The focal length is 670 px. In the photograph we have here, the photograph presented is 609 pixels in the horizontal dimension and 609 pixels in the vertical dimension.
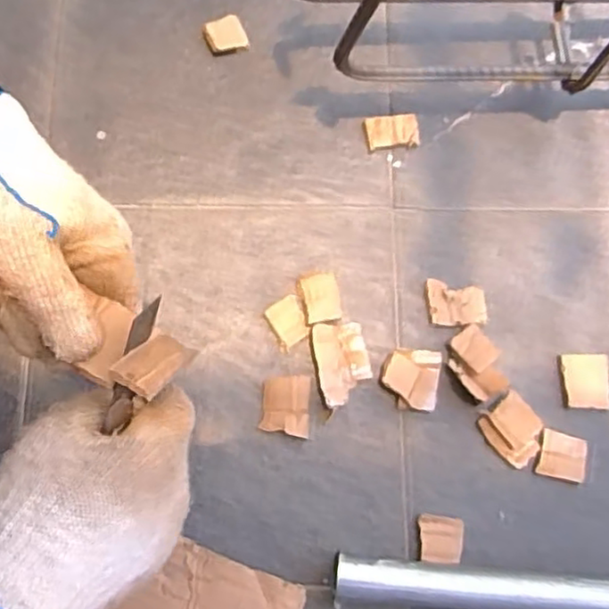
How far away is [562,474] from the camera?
1.731 ft

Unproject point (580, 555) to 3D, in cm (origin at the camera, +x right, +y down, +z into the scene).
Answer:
(20.1, 18.5, 52.1)

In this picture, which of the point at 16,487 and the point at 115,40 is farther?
the point at 115,40

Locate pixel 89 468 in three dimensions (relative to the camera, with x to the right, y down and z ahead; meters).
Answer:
(-0.096, 0.073, 0.290)

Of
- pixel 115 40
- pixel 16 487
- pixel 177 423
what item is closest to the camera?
pixel 16 487

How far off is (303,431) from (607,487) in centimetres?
23.4

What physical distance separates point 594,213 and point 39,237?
46.4cm

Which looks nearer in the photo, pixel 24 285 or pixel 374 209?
pixel 24 285

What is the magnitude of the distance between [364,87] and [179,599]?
43.8 cm

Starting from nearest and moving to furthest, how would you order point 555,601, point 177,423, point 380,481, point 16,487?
point 16,487, point 177,423, point 555,601, point 380,481

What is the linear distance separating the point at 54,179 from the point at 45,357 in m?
0.087

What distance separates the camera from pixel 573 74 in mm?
554

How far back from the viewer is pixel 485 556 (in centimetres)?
51.5

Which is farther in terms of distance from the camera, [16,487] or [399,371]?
[399,371]

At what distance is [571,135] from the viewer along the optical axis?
1.972ft

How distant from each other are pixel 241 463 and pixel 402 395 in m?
0.135

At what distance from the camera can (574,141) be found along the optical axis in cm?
59.9

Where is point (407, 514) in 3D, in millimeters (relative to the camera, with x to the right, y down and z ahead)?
(75, 159, 520)

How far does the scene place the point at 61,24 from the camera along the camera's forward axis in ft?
1.919

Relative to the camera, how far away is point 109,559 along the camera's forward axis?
295mm

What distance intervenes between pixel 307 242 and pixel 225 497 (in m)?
0.216

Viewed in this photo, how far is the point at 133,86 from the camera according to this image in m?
0.578

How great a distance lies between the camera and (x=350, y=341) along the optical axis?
54.3cm
